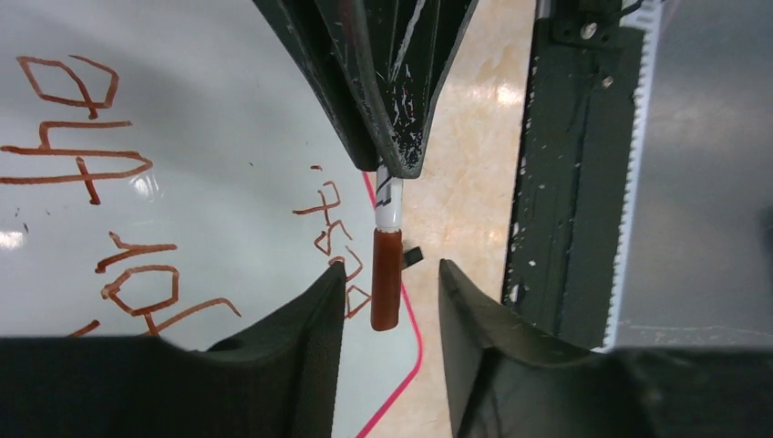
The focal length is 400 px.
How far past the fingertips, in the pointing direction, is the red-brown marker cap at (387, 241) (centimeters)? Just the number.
0.9

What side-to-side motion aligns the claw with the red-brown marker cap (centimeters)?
0.2 to the left

